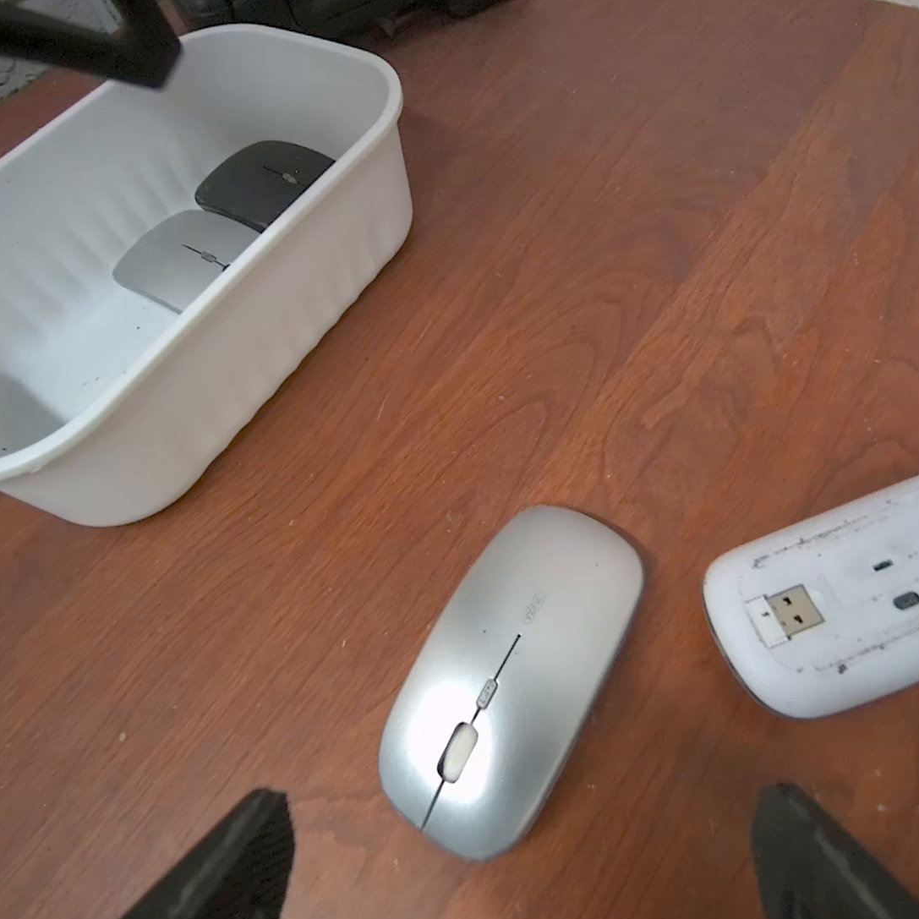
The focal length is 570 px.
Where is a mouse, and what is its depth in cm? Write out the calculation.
Pixel: (511, 669)
Endpoints: (427, 638), (586, 717)
Size in the image = √((586 - 427)² + (717 - 638)²) = 178 px
Real size ≈ 5.5 cm
Depth = focal length × real size / size in the image = 570 × 5.5 / 178 = 17.6 cm
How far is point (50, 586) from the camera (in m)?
0.232
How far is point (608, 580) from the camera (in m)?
0.190
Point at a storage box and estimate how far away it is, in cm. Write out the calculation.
Pixel: (14, 373)
Endpoints: (32, 136), (252, 415)
Size in the image = √((252 - 32)² + (415 - 136)²) = 355 px
Real size ≈ 16.8 cm
Depth = focal length × real size / size in the image = 570 × 16.8 / 355 = 27.0 cm
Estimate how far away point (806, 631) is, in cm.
17.2
